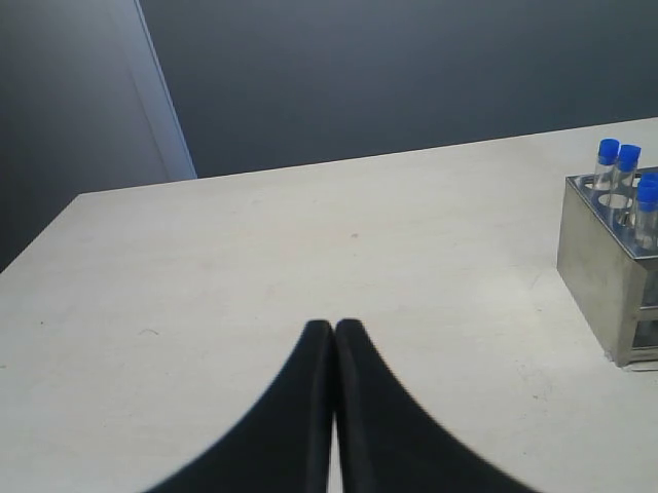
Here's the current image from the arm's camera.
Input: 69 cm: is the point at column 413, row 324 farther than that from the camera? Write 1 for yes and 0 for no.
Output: 0
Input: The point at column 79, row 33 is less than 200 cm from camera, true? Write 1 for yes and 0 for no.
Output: 1
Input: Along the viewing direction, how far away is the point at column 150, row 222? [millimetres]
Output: The depth is 651 mm.
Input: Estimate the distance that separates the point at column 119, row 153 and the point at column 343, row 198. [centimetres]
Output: They're about 61.5 cm apart.
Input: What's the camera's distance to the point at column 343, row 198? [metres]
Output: I'd say 0.628 m.
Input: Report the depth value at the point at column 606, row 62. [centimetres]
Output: Somewhere near 95.5 cm.
